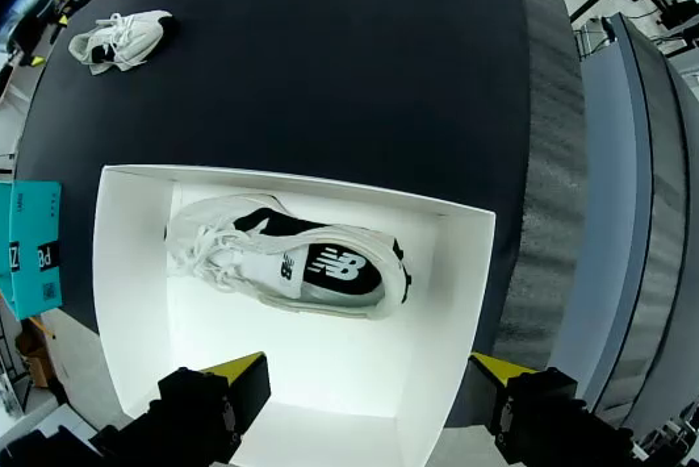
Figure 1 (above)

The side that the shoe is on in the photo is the left.
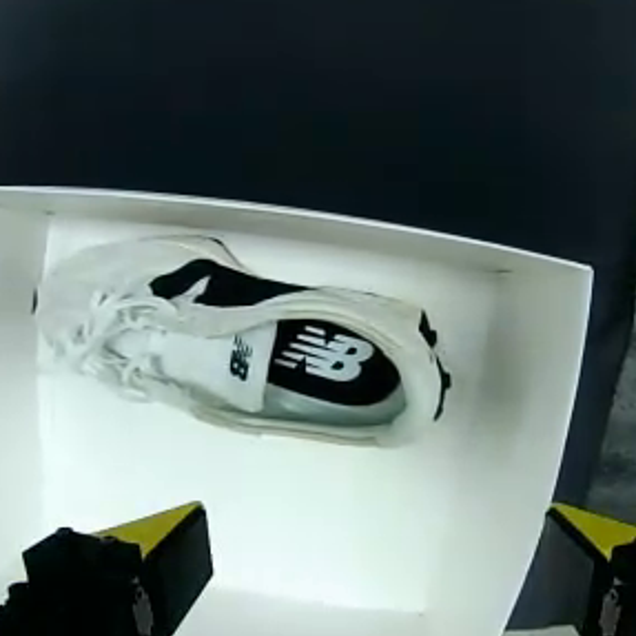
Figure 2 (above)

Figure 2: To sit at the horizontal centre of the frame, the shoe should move right.
